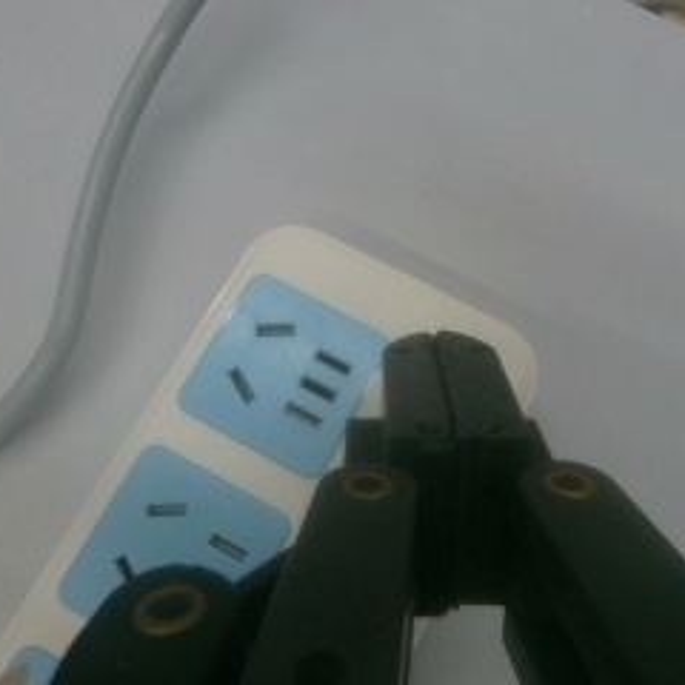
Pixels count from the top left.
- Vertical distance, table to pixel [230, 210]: 0 mm.
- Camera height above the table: 160 mm.
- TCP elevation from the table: 50 mm.
